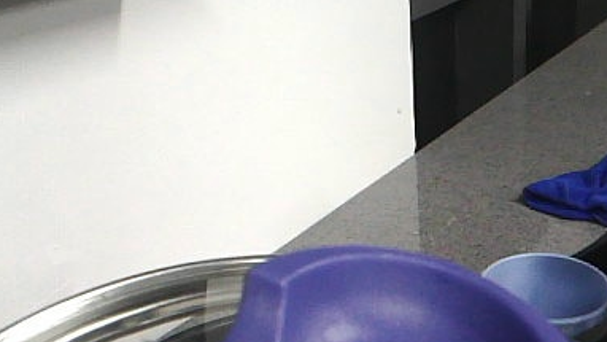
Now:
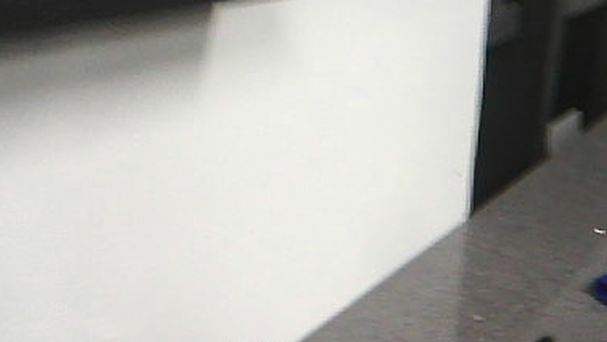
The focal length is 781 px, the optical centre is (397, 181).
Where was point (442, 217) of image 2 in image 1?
[388, 153]
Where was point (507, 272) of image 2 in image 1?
[449, 192]
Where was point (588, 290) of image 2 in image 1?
[519, 199]
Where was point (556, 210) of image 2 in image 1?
[501, 137]
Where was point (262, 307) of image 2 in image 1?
[214, 233]
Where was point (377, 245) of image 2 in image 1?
[323, 178]
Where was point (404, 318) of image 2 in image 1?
[351, 238]
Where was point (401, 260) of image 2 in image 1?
[351, 191]
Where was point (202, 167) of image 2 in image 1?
[133, 109]
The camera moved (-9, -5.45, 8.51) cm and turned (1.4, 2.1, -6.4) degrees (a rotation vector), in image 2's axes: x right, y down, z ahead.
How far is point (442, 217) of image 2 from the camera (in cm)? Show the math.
In image 1: (388, 153)
Lens distortion: small
Corrected for the turn = (388, 153) rotated by (-1.4, -2.1, 6.4) degrees = (362, 170)
Disparity in x = 362 − 442 = -80 px
Pixels from centre = 362 − 397 = -35 px
Depth = (focal length × move right − pixels from centre × move ahead) / disparity = (781 × (-9) − (-35) × 8.51) / (-80) = (-7029 − (-297.85)) / (-80) = -6731.15 / (-80) = 84.1 cm
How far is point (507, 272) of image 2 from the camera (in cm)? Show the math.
In image 1: (449, 192)
Lens distortion: small
Corrected for the turn = (449, 192) rotated by (-1.4, -2.1, 6.4) degrees = (418, 215)
Disparity in x = 418 − 507 = -89 px
Pixels from centre = 418 − 397 = 21 px
Depth = (focal length × move right − pixels from centre × move ahead) / disparity = (781 × (-9) − 21 × 8.51) / (-89) = (-7029 − 178.71) / (-89) = -7207.71 / (-89) = 81.0 cm
